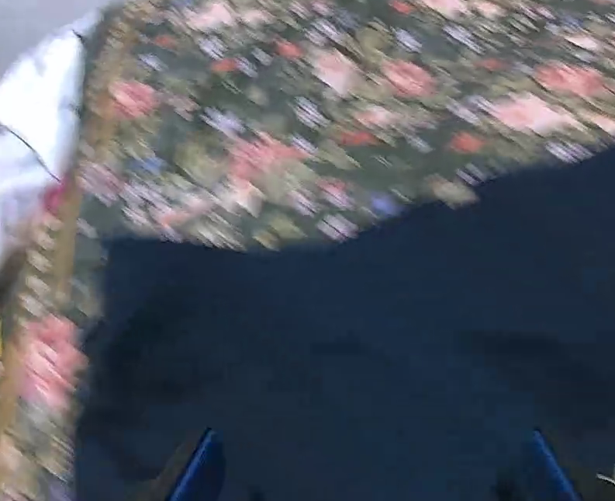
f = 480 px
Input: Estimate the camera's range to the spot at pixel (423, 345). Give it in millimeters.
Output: The camera is 188 millimeters from the spot at pixel (423, 345).
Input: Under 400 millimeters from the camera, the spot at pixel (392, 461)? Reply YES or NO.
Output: YES.
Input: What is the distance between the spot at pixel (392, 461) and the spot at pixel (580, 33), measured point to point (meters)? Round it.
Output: Just about 0.48 meters.
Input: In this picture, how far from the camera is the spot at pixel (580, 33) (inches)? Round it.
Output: The spot at pixel (580, 33) sits about 16 inches away.
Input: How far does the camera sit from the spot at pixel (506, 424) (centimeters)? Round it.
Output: The depth is 16 centimeters.
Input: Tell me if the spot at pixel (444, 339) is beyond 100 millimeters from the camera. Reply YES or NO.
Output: YES.
